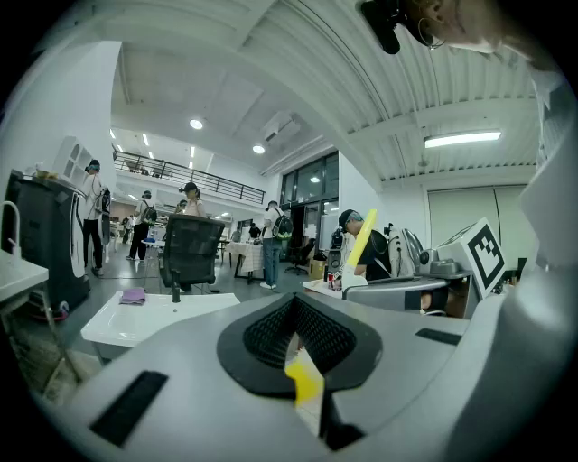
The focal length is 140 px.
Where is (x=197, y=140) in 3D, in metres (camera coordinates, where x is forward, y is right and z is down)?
(4.666, -4.083, -3.855)

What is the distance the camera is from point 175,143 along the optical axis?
4312mm

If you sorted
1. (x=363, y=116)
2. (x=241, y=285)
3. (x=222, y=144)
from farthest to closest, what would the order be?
(x=222, y=144) → (x=241, y=285) → (x=363, y=116)

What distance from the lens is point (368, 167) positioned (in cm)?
238.1

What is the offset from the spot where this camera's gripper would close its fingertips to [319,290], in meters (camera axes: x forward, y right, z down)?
(1.055, 0.250, 0.511)

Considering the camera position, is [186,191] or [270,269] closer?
[186,191]

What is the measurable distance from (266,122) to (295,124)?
1116mm

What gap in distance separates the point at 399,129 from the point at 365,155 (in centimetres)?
91.8

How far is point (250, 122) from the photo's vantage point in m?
4.38

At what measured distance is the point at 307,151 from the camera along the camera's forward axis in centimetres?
529.3

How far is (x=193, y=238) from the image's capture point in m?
1.01

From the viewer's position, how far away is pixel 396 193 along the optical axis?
9.375 ft

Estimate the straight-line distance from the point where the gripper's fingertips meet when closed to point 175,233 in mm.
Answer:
1207

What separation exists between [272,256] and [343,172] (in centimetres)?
341.8

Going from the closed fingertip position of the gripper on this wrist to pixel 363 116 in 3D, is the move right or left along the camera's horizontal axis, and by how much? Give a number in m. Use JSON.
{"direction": "right", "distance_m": 1.007}

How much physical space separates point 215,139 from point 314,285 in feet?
22.56

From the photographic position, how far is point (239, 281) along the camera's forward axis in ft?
8.03

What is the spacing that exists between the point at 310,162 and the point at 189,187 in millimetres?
5229

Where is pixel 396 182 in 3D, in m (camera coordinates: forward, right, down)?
(2.854, 2.682, -1.156)

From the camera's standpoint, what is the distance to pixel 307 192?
18.412 ft

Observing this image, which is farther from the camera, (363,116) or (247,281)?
(247,281)

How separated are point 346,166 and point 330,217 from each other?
1765mm

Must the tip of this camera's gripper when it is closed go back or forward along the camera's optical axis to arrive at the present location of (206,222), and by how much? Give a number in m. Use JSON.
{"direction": "forward", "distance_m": 0.925}

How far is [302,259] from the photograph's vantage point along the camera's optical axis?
3.90 meters

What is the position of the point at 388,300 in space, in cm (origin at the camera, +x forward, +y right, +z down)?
(10.4, 9.2, 6.9)

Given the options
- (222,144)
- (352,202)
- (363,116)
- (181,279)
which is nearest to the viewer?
(181,279)

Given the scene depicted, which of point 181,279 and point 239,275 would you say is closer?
point 181,279
